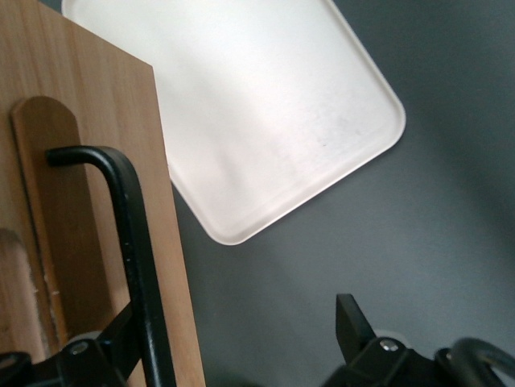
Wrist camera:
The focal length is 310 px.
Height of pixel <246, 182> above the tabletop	0.0 cm
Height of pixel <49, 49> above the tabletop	24.7 cm
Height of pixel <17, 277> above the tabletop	28.4 cm
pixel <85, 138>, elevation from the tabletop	23.9 cm
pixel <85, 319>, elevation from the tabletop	26.4 cm
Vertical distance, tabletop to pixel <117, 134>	21.5 cm
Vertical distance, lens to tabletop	37.2 cm
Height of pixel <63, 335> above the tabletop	27.7 cm
